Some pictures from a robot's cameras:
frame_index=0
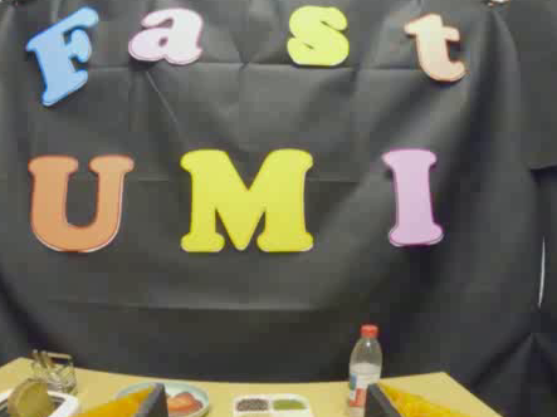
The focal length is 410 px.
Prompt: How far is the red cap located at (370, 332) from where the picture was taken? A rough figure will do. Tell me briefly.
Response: Estimated at 72 cm.

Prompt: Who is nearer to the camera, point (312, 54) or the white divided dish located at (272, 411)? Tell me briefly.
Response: The white divided dish located at (272, 411), I think.

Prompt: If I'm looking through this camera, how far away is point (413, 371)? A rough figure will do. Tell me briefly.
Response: Depth: 107 cm.

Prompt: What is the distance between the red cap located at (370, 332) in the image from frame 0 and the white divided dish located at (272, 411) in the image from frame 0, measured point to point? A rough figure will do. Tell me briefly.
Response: Estimated: 28 cm.

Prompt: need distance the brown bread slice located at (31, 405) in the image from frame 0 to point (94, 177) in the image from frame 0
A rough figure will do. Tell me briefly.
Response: Looks like 83 cm.

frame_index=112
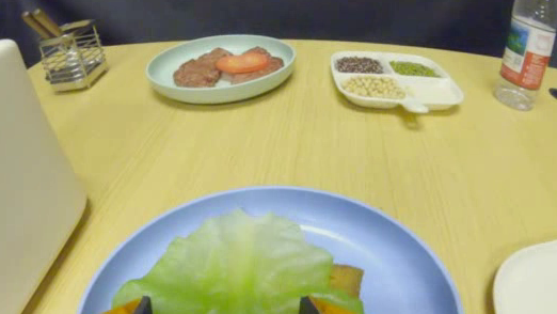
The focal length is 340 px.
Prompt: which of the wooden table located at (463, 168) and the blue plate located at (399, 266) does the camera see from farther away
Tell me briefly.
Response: The wooden table.

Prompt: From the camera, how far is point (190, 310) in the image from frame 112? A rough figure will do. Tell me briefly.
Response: Around 14 cm.

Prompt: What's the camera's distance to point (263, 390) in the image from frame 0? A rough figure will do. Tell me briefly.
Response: Its depth is about 86 cm.

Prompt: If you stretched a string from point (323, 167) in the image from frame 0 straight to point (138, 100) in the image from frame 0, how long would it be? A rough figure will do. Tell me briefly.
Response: That's roughly 58 cm.

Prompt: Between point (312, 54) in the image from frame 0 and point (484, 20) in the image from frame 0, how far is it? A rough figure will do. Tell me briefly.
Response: Roughly 67 cm in a straight line.

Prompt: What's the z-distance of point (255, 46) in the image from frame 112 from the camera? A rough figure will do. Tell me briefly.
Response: 51 cm.

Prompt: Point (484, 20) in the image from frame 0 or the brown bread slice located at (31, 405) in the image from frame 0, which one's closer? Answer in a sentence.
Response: The brown bread slice located at (31, 405) in the image from frame 0 is nearer the lens.

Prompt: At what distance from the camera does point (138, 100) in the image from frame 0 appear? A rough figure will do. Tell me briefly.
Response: Approximately 110 cm.

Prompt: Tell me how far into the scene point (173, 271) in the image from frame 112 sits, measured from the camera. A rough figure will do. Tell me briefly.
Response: Looks like 16 cm.

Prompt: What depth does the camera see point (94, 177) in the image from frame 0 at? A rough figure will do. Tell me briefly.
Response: Around 107 cm.

